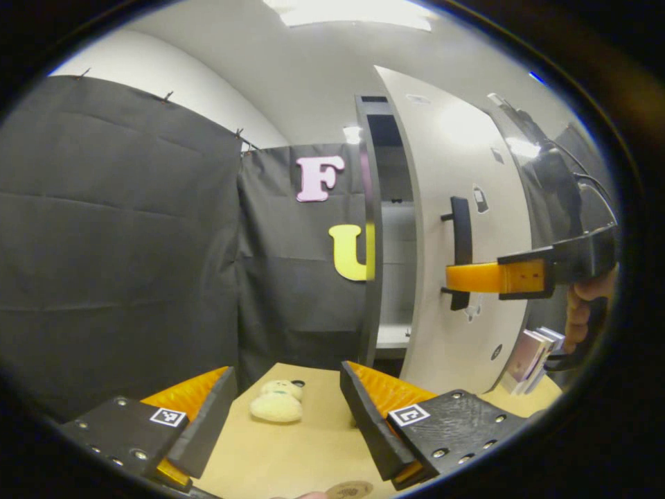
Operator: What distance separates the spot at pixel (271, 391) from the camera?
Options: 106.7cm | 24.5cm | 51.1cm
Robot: 51.1cm
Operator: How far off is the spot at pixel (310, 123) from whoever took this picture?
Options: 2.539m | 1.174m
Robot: 2.539m
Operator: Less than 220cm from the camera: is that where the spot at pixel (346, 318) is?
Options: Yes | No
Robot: Yes
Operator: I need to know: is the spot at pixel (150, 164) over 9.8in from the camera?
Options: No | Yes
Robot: Yes
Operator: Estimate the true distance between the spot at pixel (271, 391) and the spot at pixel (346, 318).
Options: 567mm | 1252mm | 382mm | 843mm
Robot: 567mm
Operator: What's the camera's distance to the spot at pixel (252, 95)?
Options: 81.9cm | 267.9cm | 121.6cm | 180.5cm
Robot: 180.5cm
